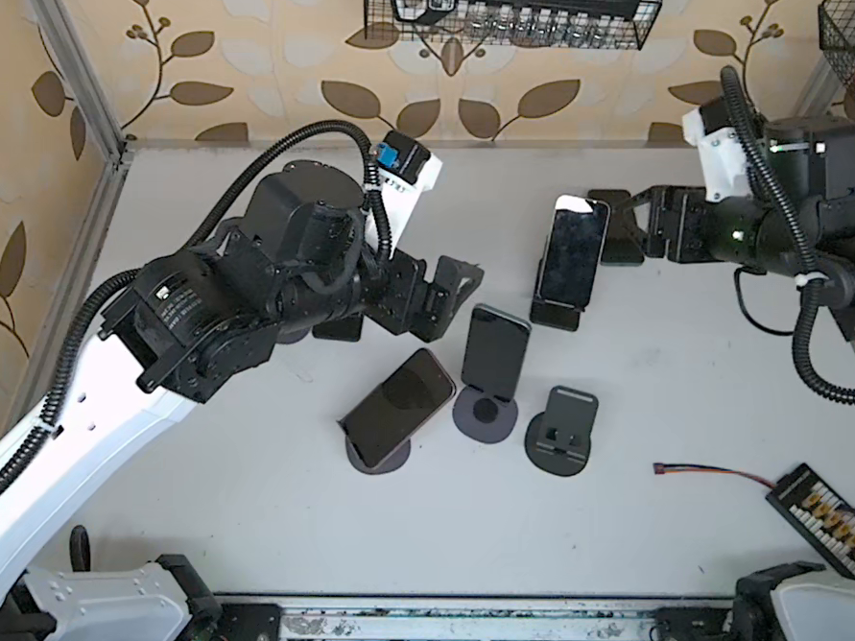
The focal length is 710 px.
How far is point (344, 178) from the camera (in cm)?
48.5
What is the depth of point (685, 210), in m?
0.609
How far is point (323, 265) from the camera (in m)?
0.465
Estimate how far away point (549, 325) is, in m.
0.996
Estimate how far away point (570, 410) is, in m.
0.833
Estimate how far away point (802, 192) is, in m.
0.524
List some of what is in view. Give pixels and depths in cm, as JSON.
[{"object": "silver phone at back", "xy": [568, 276], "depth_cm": 95.4}, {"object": "round black stand", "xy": [548, 441], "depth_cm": 84.5}, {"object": "green phone", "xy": [499, 341], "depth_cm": 79.7}]
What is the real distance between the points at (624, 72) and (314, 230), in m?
0.852
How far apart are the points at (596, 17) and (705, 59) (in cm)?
34.3
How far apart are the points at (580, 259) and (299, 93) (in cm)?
55.0
